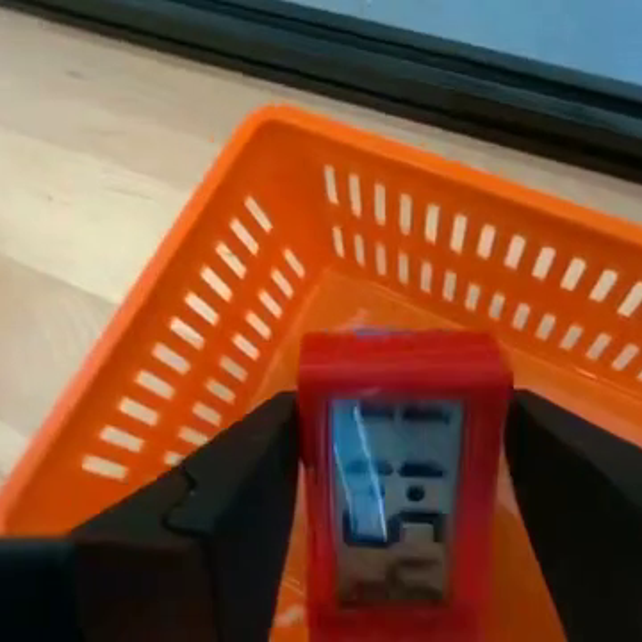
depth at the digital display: 9.2 centimeters
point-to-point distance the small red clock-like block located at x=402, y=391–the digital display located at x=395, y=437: 0.8 centimeters
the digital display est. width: 2.0 centimeters
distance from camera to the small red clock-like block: 9.0 centimeters
